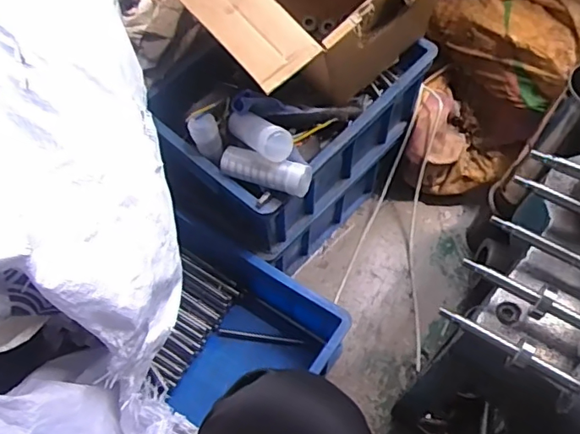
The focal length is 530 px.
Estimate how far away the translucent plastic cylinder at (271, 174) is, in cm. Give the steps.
Edge pixels: (219, 160), (311, 182)
True span: about 12.7 cm
Span in pixels = sqrt((311 - 219)^2 + (182 - 160)^2) = 95 px
Distance from the camera = focal length * true span / span in pixels = 530 * 12.7 / 95 = 70.9 cm
